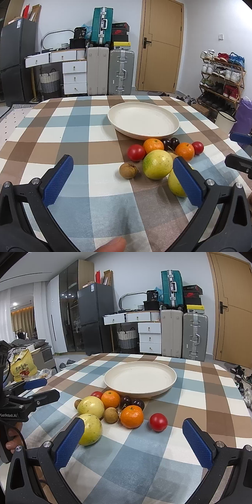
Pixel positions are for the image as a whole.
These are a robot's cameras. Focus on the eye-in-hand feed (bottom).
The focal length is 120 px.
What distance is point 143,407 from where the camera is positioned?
0.259m

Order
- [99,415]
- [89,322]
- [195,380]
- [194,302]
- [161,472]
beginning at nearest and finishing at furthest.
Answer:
[161,472]
[99,415]
[195,380]
[194,302]
[89,322]

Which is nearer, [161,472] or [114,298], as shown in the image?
[161,472]

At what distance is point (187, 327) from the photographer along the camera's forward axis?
157.4 centimetres

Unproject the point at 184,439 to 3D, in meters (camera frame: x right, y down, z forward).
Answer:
(0.107, 0.112, 0.179)

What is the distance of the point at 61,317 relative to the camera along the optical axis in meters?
2.770

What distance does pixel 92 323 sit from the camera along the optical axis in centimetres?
221.9

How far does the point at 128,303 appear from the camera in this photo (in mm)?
2197

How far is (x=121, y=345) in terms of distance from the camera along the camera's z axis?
2.266m

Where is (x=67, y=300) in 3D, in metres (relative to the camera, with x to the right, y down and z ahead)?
(-1.746, -2.272, 2.630)

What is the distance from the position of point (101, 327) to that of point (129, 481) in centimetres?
241.3

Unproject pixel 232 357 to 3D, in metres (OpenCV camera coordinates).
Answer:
(2.184, -0.481, 1.700)

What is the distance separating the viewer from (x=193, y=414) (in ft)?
0.754

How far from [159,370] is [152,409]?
193 millimetres

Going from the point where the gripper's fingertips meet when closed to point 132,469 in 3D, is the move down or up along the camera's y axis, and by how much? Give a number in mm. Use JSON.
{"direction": "down", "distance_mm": 97}

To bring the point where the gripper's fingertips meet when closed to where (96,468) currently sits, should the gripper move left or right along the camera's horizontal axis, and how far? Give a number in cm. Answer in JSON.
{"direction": "left", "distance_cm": 6.2}

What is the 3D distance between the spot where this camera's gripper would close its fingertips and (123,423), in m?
0.100

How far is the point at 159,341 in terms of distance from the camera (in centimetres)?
187.6

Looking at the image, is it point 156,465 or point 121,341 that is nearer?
point 156,465

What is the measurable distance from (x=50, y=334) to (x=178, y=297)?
3875 mm

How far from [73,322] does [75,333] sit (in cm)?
29.9

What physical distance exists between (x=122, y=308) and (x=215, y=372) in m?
2.488

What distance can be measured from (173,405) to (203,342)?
1.820 metres

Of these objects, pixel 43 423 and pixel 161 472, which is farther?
pixel 43 423

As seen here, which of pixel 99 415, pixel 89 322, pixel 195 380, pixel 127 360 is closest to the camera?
pixel 99 415

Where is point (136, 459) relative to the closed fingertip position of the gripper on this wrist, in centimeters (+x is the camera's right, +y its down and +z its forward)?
(0.6, 8.7, 3.6)

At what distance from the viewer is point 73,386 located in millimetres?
405
